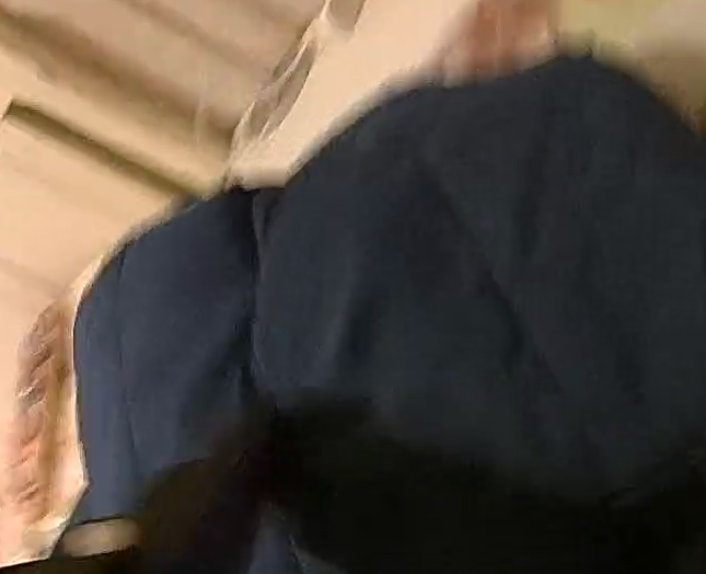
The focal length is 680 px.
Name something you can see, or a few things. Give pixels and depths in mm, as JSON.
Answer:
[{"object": "jacket", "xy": [478, 298], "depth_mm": 113}]

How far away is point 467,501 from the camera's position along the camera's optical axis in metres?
0.103

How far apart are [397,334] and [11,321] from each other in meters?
1.407

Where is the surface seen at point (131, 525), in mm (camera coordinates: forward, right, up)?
(83, -30, -31)

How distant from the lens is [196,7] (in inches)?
38.00

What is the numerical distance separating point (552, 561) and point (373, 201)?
7.3 cm

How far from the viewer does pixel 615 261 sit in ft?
0.337

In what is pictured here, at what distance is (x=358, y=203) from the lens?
0.132 meters

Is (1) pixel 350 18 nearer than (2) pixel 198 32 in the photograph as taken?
Yes

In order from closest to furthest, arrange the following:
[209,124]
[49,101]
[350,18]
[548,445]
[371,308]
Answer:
[548,445]
[371,308]
[350,18]
[49,101]
[209,124]

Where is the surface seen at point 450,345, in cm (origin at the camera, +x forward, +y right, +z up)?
(11.2, 1.6, -1.0)

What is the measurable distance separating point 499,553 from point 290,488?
3.8 centimetres

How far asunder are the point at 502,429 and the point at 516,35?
191mm

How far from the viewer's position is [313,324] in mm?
126

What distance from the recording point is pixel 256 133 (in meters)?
0.979

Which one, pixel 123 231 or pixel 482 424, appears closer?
pixel 482 424

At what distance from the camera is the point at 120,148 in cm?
108.4

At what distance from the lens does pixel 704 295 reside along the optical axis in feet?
0.300
